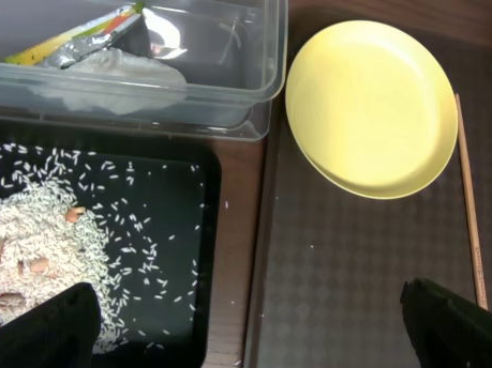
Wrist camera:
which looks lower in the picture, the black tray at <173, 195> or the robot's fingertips The robot's fingertips are lower in the picture.
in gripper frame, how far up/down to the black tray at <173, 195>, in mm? The gripper should go 81 mm down.
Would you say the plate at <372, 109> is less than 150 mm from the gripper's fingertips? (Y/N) N
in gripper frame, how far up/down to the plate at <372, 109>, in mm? It's 25 mm down.
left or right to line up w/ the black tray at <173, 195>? I'm going with left.
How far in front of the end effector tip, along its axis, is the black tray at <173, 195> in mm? About 203 mm along the axis.
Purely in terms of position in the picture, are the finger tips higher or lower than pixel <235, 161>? In the picture, the finger tips appear lower than pixel <235, 161>.
